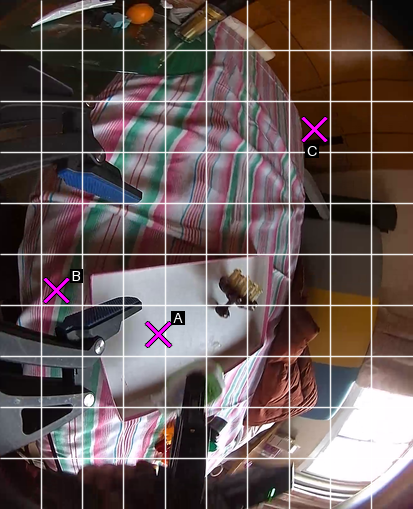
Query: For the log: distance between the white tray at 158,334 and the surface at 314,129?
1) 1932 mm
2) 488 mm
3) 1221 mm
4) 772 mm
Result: 3) 1221 mm
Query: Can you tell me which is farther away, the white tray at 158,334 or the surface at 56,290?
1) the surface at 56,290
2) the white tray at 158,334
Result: 2) the white tray at 158,334
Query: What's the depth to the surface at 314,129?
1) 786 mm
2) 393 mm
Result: 1) 786 mm
